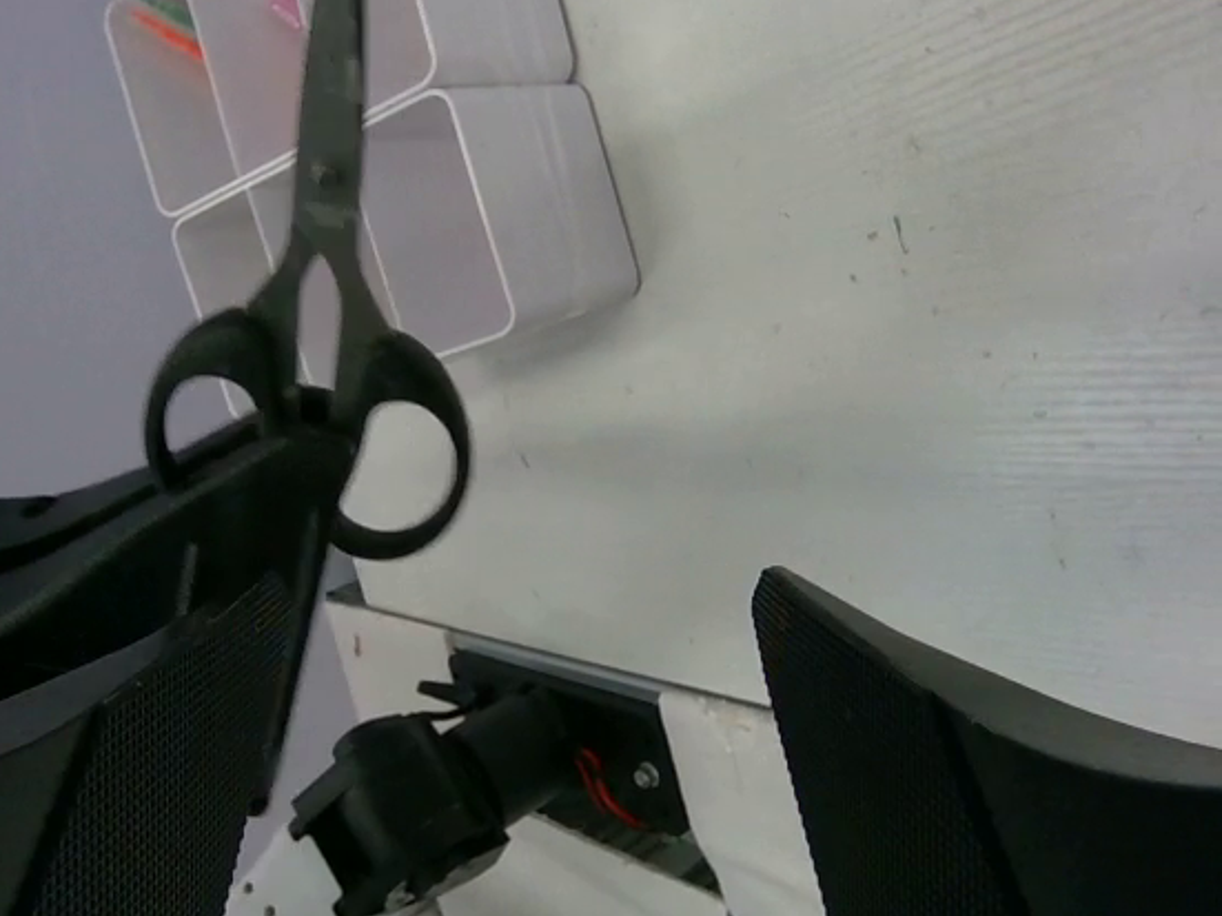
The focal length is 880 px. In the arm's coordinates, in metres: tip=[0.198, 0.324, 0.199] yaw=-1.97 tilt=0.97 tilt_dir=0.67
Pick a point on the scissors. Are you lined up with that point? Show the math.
Scissors: pixel (331, 216)
Spot straight below the gripper: (1037, 354)
Offset right in the picture ~ -0.047 m
Offset up in the picture ~ 0.054 m
Picture right, in the arm's axes = (cos(yaw), sin(yaw)) = (cos(-1.97), sin(-1.97)) = (-0.389, -0.921)
Picture up, in the arm's axes = (-sin(yaw), cos(yaw)) = (0.921, -0.389)
Move = offset right * picture right + offset up * picture up = -0.047 * (-0.389, -0.921) + 0.054 * (0.921, -0.389) = (0.068, 0.022) m
Goal = tip + move = (0.198, 0.324) + (0.068, 0.022) = (0.266, 0.346) m
Length of the move = sqrt(0.068**2 + 0.022**2) = 0.071 m
Lined up (within 0.02 m)? 0.071 >= 0.02, so no
